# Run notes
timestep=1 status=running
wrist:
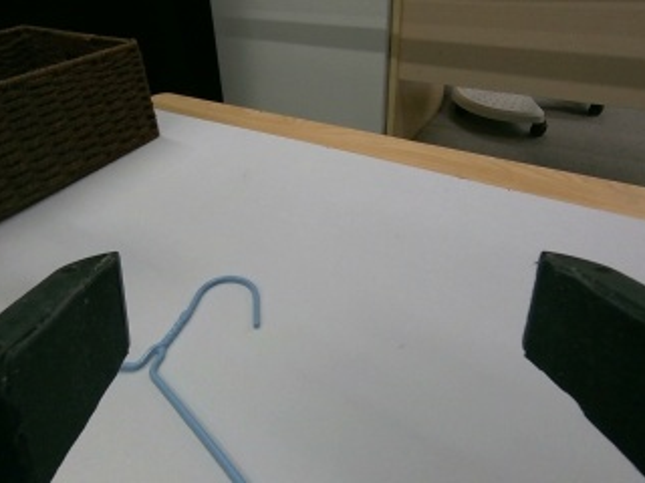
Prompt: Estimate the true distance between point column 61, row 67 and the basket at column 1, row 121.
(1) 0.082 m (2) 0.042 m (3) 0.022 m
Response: (1) 0.082 m

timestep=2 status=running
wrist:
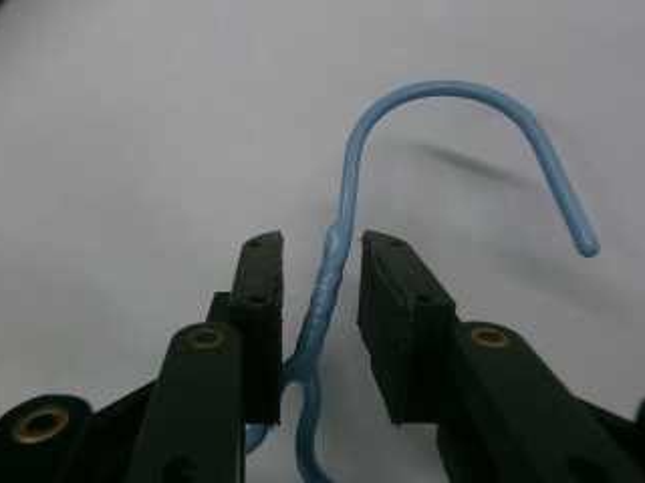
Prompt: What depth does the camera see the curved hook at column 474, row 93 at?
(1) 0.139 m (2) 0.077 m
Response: (1) 0.139 m

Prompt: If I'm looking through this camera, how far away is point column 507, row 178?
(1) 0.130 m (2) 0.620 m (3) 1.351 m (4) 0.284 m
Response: (1) 0.130 m

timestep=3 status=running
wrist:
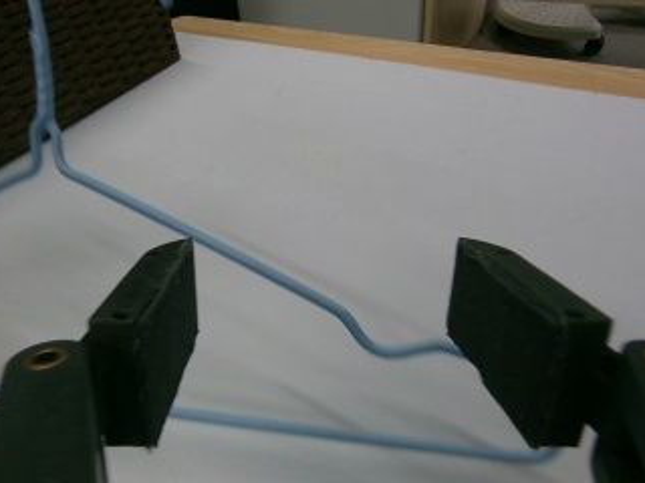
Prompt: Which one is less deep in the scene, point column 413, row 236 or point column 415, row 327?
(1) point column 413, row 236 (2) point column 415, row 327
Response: (2) point column 415, row 327

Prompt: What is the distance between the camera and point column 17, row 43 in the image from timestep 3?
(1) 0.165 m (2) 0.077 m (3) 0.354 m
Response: (3) 0.354 m

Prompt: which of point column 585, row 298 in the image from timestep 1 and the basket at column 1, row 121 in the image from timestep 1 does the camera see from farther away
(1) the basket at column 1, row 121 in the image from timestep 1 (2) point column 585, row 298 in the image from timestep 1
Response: (1) the basket at column 1, row 121 in the image from timestep 1

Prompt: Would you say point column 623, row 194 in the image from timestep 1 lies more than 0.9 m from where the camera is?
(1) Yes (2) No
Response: (2) No

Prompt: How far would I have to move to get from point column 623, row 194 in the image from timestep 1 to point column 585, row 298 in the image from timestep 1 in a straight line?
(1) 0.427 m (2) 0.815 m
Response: (1) 0.427 m

